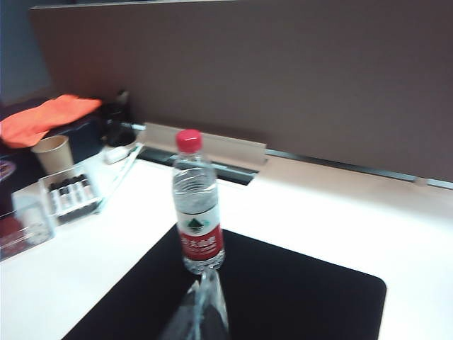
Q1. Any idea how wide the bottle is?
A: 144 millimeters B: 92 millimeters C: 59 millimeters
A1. C

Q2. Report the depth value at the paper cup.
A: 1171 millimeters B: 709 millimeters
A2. B

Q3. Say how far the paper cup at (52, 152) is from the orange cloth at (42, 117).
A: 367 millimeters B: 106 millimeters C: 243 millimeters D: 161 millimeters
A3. D

